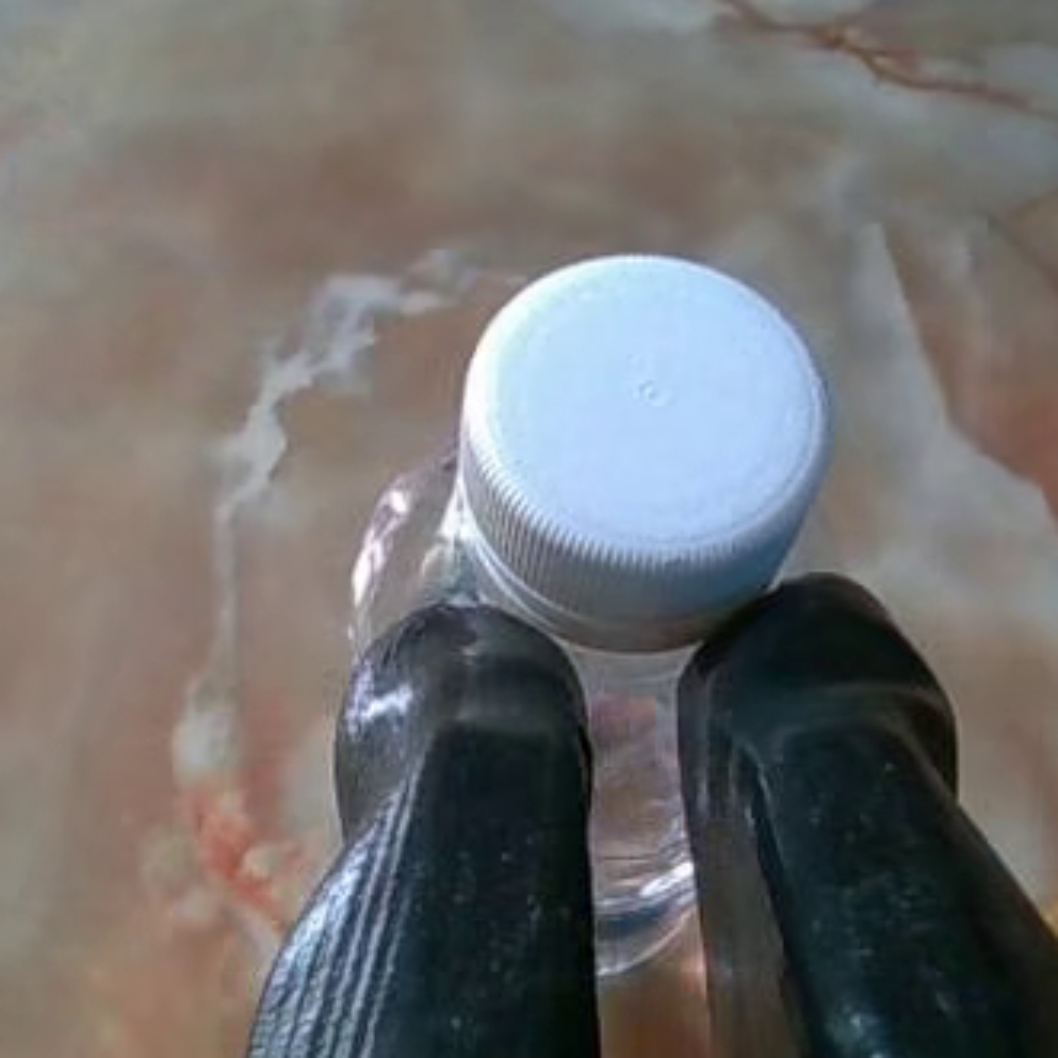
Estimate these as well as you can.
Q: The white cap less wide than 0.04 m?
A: Yes
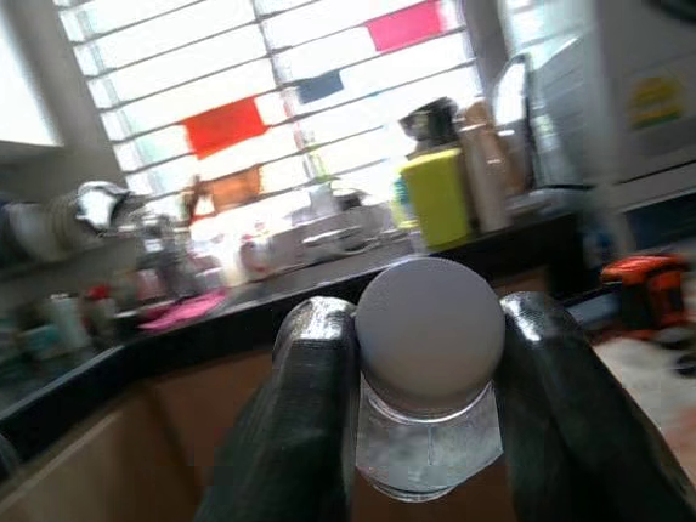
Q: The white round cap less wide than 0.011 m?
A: No
